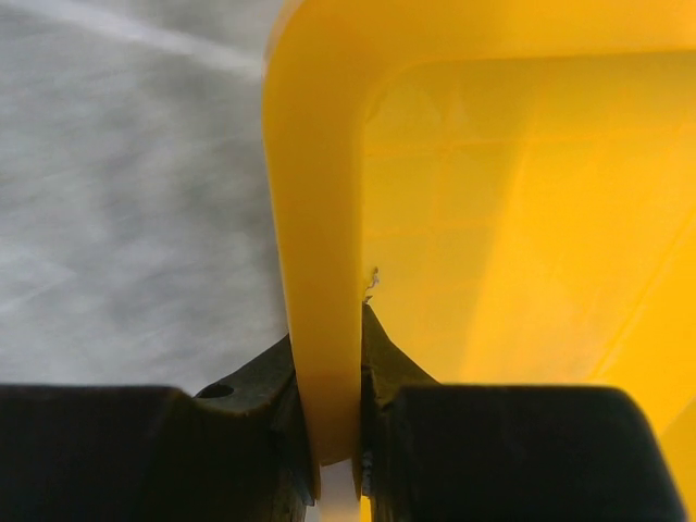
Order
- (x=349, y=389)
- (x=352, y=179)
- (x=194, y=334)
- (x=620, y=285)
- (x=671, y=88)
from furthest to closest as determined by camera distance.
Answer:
(x=620, y=285) > (x=194, y=334) > (x=671, y=88) > (x=349, y=389) > (x=352, y=179)

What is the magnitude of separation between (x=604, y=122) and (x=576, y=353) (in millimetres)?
141

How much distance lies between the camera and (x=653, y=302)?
0.682ft

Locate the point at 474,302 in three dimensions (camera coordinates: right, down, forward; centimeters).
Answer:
(5.2, 1.9, 18.7)

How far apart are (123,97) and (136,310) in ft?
0.251

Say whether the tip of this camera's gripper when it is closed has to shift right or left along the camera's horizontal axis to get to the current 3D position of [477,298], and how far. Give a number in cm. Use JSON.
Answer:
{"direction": "right", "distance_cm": 5.8}

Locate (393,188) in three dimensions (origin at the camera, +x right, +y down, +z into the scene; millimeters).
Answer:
(11, -22, 134)

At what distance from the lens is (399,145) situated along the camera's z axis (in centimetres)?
12.4

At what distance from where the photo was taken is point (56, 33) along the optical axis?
0.105 metres

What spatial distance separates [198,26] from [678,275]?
22.5 cm

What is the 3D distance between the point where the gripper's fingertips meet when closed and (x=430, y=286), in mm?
43

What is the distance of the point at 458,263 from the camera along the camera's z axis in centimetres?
16.9

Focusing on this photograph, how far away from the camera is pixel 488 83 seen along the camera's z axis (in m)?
0.117

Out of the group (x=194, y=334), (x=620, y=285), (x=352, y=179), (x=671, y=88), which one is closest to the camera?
(x=352, y=179)

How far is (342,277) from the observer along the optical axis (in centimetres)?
7.5

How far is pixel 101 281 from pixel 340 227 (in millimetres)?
114

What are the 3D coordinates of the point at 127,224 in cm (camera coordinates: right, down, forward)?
(-7.4, -1.1, 13.7)

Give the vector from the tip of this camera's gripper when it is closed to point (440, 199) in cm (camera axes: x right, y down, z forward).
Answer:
(3.4, -3.8, -0.6)

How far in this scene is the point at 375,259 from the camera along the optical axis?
0.155 m

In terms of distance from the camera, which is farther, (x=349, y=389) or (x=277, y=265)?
(x=277, y=265)

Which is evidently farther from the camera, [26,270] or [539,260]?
[539,260]

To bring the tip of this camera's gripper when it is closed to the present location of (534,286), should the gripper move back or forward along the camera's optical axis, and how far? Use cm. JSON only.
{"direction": "forward", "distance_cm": 4.2}

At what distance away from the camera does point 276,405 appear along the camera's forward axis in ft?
0.211

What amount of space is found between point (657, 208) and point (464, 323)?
94mm

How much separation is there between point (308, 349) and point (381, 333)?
3.5 cm

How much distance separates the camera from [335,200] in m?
0.068

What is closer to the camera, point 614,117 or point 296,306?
point 296,306
